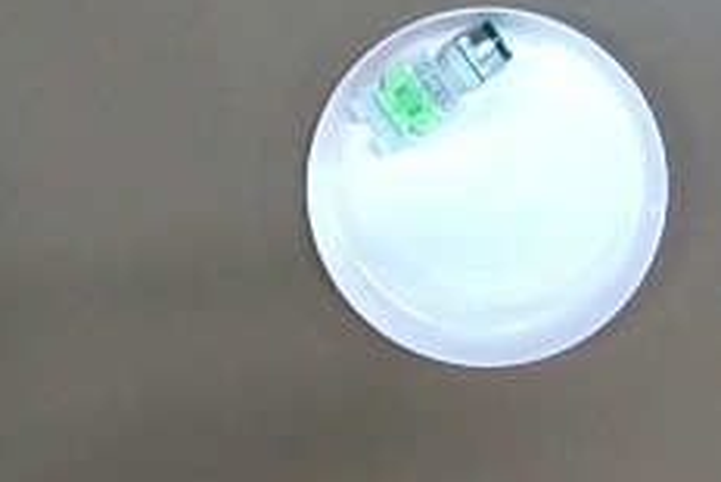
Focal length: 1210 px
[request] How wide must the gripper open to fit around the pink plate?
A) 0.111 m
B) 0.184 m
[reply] B
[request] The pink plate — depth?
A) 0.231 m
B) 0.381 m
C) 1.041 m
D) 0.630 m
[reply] D
